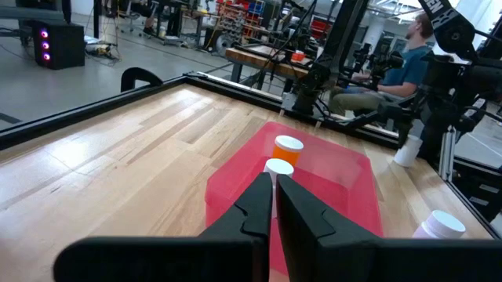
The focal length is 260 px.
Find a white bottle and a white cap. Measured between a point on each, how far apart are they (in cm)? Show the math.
White bottle: pixel (441, 226), depth: about 29.7 cm
White cap: pixel (288, 143), depth: about 39.1 cm
Gap across the image: about 19.6 cm
Depth gap = 39.1 - 29.7 = 9.4 cm
Straight-line distance = sqrt(gap across the image^2 + depth gap^2) = sqrt(19.6^2 + 9.4^2) = 21.7 cm
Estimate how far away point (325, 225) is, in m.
0.065
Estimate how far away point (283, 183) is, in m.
0.097
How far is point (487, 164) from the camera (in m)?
0.693
